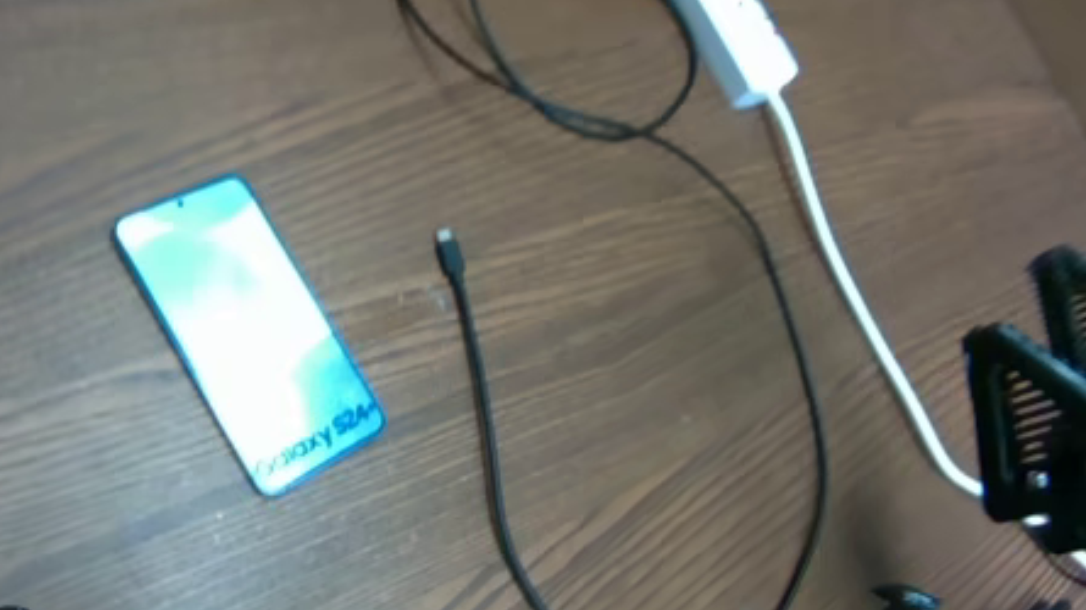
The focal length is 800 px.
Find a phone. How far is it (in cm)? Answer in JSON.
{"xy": [267, 359], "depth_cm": 39.8}
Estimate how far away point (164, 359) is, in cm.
38.7
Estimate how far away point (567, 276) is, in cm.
49.1
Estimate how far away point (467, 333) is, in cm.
45.1
